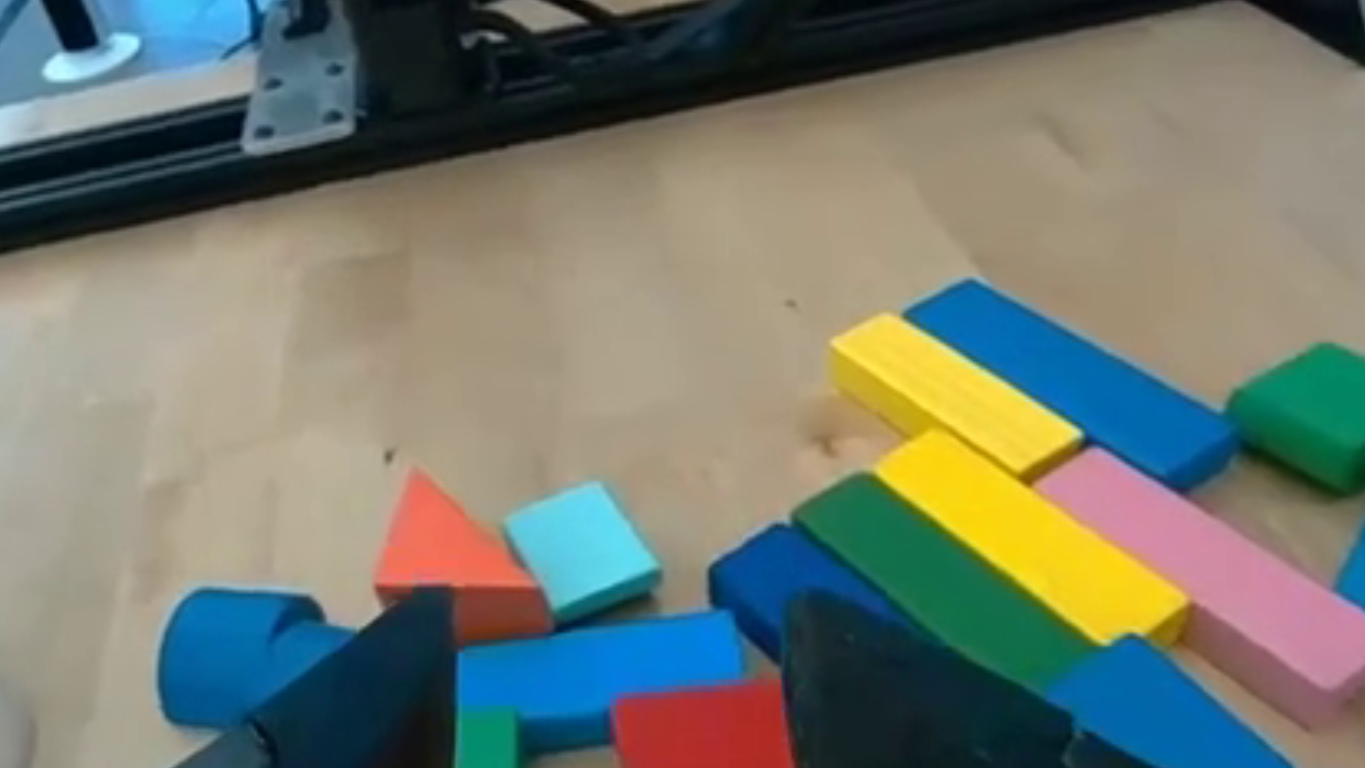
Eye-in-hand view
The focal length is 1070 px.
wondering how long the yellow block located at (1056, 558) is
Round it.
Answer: 7 cm.
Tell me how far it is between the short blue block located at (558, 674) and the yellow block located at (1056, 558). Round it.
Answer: 12 cm.
